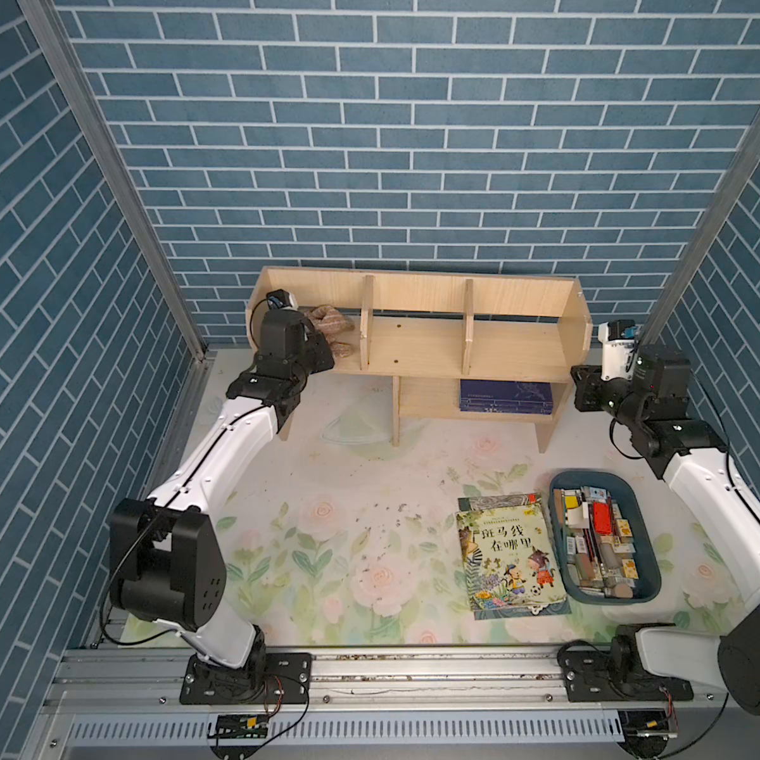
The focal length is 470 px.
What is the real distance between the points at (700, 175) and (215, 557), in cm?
108.4
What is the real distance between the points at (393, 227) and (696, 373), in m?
0.755
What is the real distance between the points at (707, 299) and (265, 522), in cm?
104.9
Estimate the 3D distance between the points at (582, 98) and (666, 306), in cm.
57.2
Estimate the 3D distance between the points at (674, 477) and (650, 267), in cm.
70.3
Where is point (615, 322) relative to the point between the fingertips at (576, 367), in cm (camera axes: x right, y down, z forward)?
1.7, -6.3, -11.8
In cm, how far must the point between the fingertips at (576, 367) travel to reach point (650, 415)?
22.3
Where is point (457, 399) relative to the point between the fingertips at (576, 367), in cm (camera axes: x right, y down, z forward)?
-19.3, 6.1, 13.3
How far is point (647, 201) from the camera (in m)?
0.965
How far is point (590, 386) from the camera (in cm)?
72.0
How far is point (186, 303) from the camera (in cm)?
115.2
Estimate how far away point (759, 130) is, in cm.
83.9
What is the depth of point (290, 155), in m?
0.890
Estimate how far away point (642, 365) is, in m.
0.621
